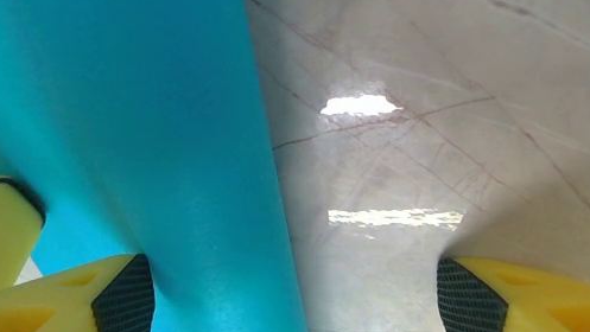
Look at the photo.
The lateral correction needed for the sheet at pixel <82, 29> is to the left.
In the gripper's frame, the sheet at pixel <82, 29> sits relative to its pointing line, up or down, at 2.0 inches up.
